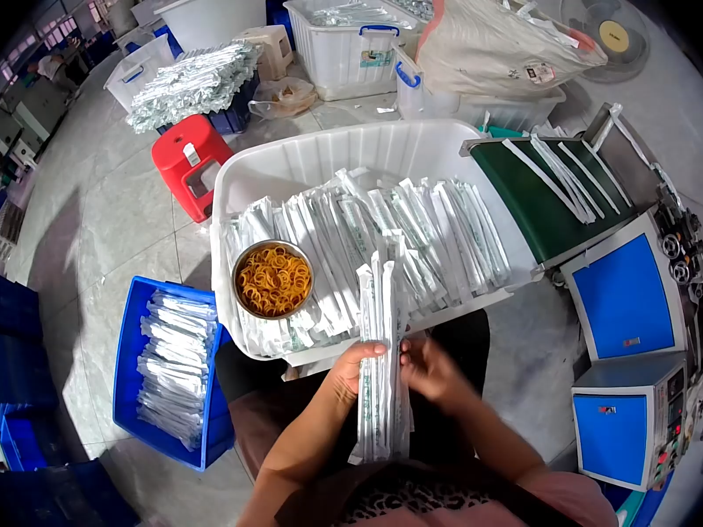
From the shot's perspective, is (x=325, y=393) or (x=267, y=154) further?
(x=267, y=154)

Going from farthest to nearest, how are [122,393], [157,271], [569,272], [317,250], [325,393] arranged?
[157,271] > [569,272] > [122,393] > [317,250] > [325,393]

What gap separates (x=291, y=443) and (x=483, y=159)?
2.226ft

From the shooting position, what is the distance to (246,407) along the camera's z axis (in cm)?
39.0

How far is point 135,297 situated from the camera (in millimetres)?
680

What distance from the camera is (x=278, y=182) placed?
713 mm

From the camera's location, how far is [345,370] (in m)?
0.35

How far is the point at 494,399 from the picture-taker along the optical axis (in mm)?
767

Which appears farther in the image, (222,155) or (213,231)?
(222,155)

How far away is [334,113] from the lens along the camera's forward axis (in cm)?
120.0

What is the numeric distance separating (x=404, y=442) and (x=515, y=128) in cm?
117.5

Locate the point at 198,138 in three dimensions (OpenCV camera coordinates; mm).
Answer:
(-519, -442, 749)

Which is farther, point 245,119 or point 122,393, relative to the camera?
point 245,119

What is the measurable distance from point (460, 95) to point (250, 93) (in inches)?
38.69

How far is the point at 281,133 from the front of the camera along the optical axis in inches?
45.96

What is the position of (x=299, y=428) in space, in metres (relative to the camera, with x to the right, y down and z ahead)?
(-0.071, 0.225, 0.314)

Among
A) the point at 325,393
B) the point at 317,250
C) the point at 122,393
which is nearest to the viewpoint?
the point at 325,393

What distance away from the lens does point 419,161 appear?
2.580 ft

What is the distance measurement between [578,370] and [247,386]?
48.73 inches

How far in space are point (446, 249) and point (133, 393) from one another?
1.10 metres

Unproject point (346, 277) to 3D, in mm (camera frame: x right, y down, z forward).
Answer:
(-10, 25, 509)

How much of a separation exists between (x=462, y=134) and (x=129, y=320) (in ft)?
3.80

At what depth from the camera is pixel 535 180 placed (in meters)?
0.55
